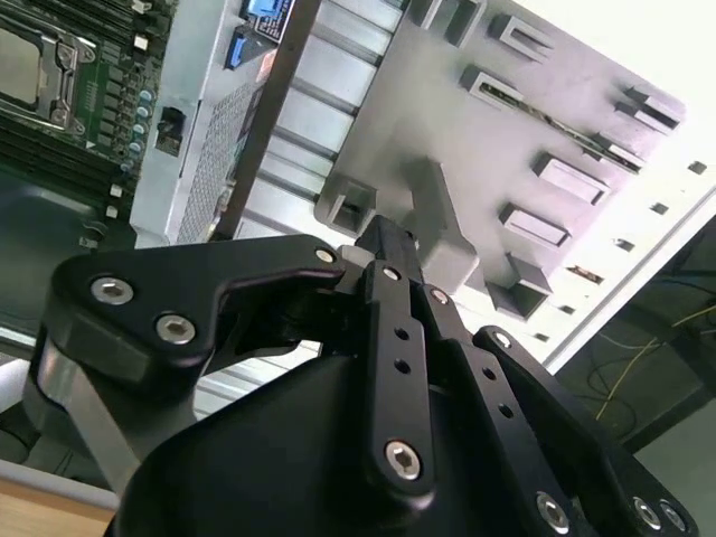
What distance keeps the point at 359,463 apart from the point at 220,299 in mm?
41

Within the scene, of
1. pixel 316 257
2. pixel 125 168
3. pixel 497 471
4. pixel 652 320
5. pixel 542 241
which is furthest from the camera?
pixel 652 320

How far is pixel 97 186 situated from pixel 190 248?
32.0 centimetres

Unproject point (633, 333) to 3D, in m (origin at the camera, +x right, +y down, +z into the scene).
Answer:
(0.943, 0.234, 1.491)

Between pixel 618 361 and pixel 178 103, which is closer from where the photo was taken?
pixel 178 103

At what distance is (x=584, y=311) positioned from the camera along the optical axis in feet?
1.406

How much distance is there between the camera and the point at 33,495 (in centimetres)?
88.9

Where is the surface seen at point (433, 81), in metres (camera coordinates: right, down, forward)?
(0.055, -0.132, 0.317)

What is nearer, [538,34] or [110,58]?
[538,34]

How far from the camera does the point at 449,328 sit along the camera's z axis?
0.375ft

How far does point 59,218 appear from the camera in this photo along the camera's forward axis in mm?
344

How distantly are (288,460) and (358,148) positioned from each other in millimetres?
306

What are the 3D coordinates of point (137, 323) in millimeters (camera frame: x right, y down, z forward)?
(-35, 9, 70)

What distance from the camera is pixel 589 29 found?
30.1cm

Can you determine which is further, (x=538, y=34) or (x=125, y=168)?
(x=125, y=168)

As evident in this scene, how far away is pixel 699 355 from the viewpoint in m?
1.364

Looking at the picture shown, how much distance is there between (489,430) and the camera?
0.078 meters

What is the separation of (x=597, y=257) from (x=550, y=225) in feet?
0.231

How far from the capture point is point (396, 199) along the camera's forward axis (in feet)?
1.201

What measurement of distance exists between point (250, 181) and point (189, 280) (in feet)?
0.915

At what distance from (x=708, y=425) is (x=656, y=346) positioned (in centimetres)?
39.1

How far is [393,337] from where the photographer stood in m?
0.092

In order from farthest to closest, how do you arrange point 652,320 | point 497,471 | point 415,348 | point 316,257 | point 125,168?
1. point 652,320
2. point 125,168
3. point 316,257
4. point 415,348
5. point 497,471
